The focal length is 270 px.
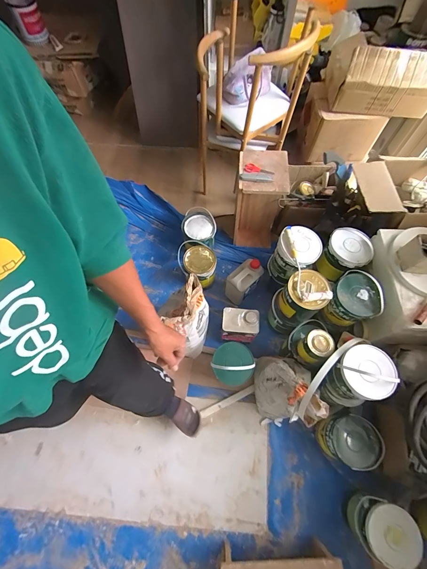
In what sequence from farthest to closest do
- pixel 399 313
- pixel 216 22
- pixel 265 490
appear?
pixel 216 22, pixel 265 490, pixel 399 313

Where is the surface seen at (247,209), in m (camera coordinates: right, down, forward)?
(0.185, -0.413, 1.478)

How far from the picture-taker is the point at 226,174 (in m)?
2.007

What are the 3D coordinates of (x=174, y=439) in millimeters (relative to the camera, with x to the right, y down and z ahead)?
(-195, 780, 1347)

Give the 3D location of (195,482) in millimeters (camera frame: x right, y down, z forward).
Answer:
(-81, 909, 1230)

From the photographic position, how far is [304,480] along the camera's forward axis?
1.195 m

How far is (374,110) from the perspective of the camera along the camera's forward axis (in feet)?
4.376

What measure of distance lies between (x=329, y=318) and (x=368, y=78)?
1.102 metres

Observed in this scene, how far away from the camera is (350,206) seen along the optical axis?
4.262 feet

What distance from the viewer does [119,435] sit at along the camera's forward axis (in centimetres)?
135.3

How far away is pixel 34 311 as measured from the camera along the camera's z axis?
305mm

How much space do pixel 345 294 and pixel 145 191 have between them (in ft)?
4.729

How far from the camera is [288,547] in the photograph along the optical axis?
42.32 inches

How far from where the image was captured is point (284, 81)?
1561mm

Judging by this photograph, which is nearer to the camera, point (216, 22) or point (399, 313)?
point (399, 313)

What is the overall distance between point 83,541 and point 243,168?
1865 mm

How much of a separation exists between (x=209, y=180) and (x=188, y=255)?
0.905 m

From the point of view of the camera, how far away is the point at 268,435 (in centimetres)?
130.4

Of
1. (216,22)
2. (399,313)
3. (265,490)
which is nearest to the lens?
(399,313)

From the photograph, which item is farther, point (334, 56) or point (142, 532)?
point (334, 56)

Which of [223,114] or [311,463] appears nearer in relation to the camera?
[311,463]

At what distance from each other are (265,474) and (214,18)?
7.348 ft

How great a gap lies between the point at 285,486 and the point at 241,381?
0.549 metres
